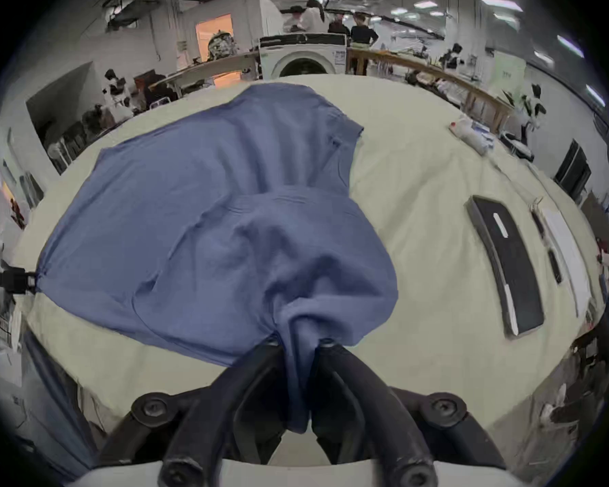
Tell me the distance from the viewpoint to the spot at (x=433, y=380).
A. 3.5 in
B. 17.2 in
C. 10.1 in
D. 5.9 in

A

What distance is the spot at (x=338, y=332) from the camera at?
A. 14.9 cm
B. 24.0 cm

A

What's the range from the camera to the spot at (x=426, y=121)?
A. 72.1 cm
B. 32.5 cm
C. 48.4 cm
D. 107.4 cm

B

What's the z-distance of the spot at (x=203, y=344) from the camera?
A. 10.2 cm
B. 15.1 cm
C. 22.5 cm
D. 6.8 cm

B

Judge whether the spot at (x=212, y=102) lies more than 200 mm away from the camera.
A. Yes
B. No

A

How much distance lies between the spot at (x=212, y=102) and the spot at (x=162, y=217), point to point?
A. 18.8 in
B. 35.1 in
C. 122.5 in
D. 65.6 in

A

